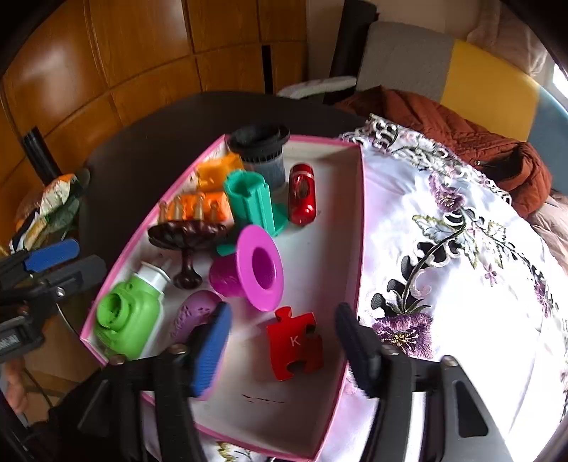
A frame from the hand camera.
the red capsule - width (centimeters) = 2.4
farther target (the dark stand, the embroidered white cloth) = embroidered white cloth
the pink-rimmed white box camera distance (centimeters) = 16.4
